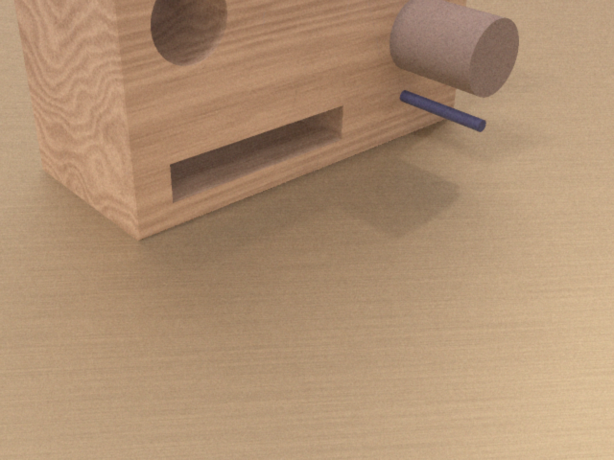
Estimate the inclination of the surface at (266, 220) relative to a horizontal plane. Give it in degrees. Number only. 0
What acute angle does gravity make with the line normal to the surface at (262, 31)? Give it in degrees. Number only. 90
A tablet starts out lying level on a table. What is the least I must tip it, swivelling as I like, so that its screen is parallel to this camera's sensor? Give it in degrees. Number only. 59
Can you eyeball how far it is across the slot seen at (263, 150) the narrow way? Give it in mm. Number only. 14
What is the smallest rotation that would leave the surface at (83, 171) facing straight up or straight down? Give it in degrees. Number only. 90
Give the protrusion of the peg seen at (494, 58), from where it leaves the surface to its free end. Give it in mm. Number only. 37
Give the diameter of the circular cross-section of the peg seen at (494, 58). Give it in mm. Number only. 28
